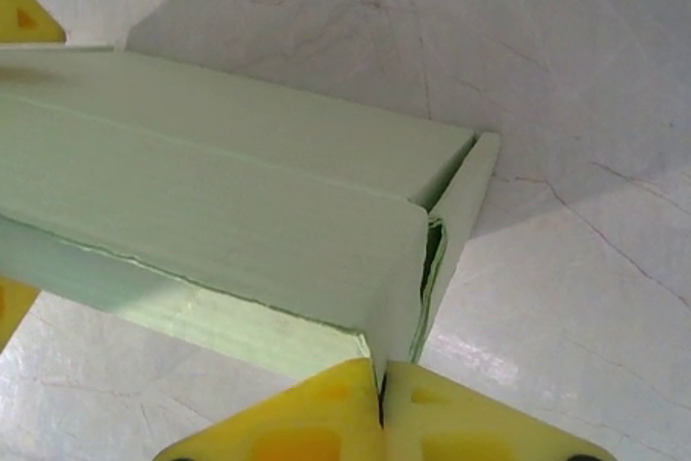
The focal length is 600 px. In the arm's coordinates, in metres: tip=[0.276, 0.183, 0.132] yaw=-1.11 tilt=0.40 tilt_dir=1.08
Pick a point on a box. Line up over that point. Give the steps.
Box: pixel (195, 201)
Where the gripper would land: (458, 229)
Offset right in the picture ≈ -0.037 m
Offset up in the picture ≈ 0.027 m
Picture right, in the arm's axes = (cos(yaw), sin(yaw)) = (cos(-1.11), sin(-1.11)) = (0.445, -0.896)
Picture up, in the arm's axes = (-sin(yaw), cos(yaw)) = (0.896, 0.445)
Move = offset right · picture right + offset up · picture up = -0.037 · (0.445, -0.896) + 0.027 · (0.896, 0.445) = (0.008, 0.045) m
Target = tip + move = (0.276, 0.183) + (0.008, 0.045) = (0.284, 0.228) m
Length of the move = √(0.008² + 0.045²) = 0.046 m
Lined up already (within 0.02 m)? 0.046 ≥ 0.02, so no
